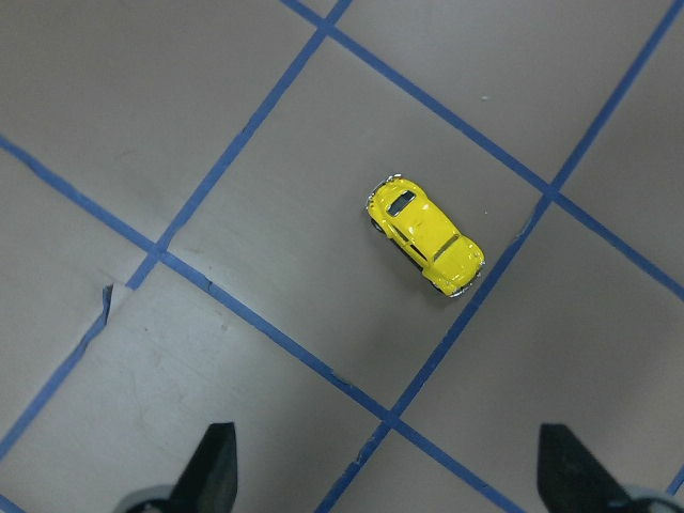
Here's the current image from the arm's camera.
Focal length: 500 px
1. What is the current distance between the fingertips and the car? Roughly is fine. Say it as you would aloud.
twenty-six centimetres
